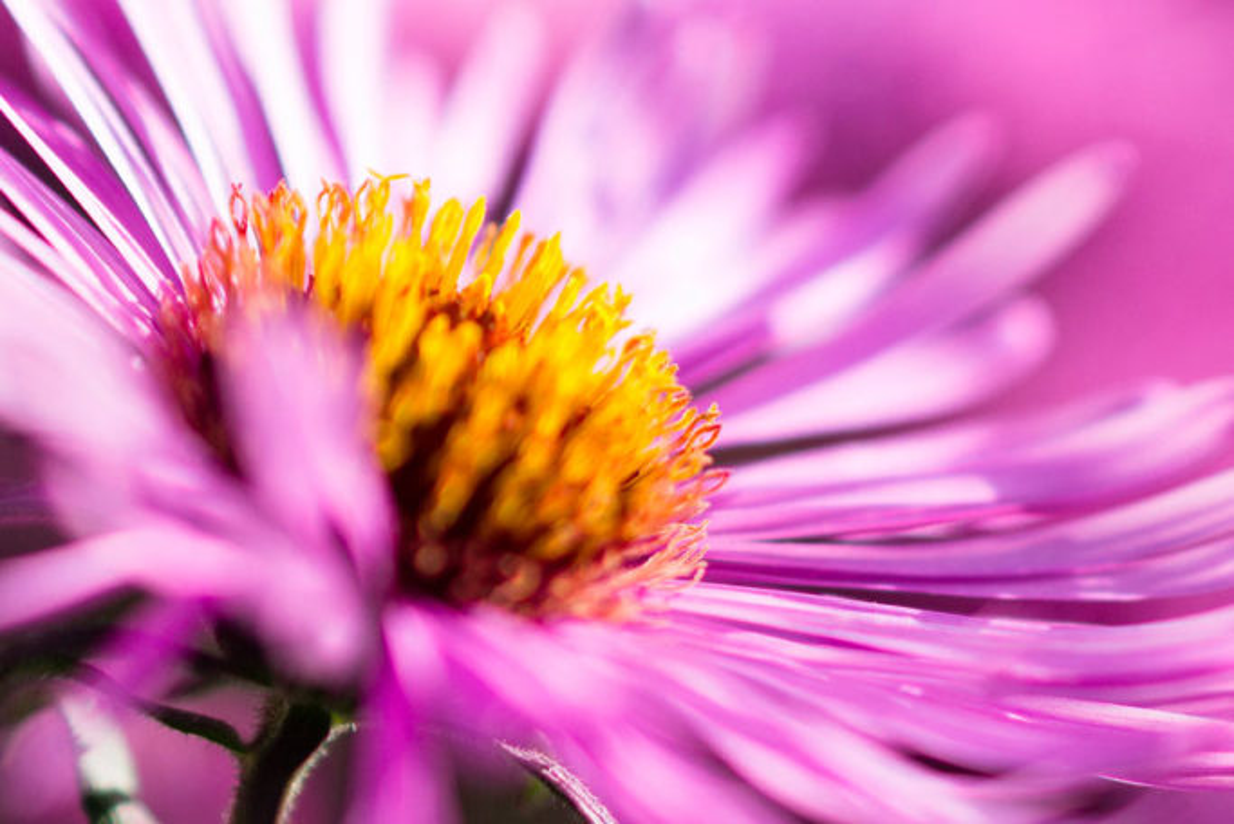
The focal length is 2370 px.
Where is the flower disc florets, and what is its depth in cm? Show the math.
Pixel: (477, 396)
Edges: (233, 196), (700, 570)
Apparent span = √((700 - 233)² + (570 - 196)²) = 598 px
True span ≈ 1.2 cm
Depth = focal length × true span / apparent span = 2370 × 1.2 / 598 = 4.8 cm
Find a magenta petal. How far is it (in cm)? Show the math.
Pixel: (960, 273)
Edges: (729, 411), (1130, 161)
Apparent span = √((1130 - 729)² + (411 - 161)²) = 473 px
True span ≈ 1.2 cm
Depth = focal length × true span / apparent span = 2370 × 1.2 / 473 = 6.0 cm
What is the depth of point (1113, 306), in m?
0.078
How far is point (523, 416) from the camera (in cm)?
4.8
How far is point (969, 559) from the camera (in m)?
0.053
